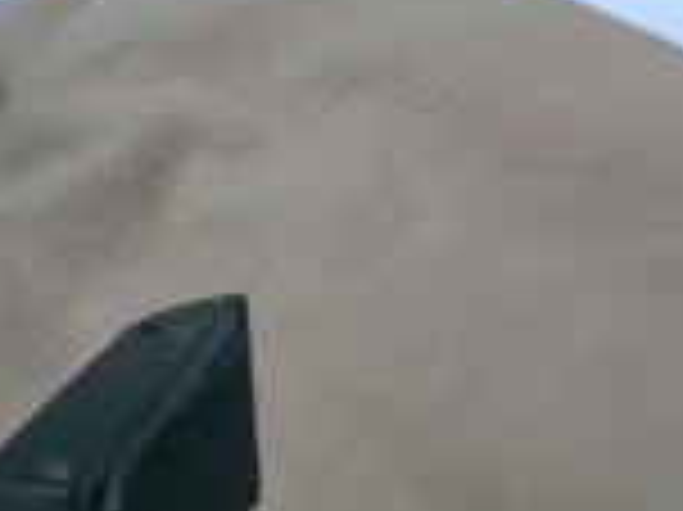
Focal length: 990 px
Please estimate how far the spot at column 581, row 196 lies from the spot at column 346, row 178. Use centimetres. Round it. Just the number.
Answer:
5
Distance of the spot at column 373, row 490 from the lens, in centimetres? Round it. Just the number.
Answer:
16
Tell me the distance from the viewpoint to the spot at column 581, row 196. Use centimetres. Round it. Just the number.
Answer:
18
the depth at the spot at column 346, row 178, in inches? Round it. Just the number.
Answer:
8
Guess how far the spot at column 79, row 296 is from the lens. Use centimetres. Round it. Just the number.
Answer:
20
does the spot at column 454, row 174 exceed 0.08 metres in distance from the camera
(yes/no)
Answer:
yes
